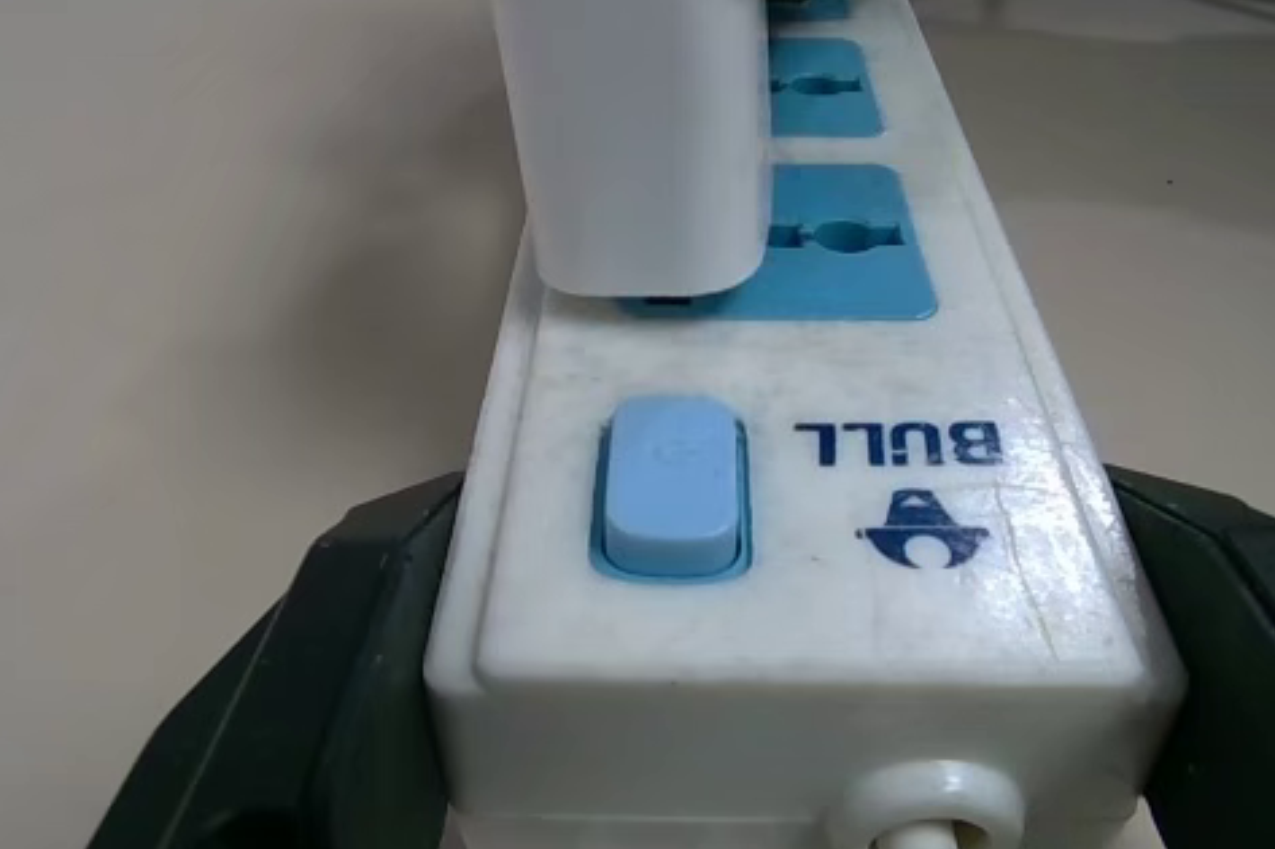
To reach the power strip, does the blue switch need to go left or right, judging by the image?
right
Where is the power strip vertically in the frame compared to the blue switch, up or down?
down
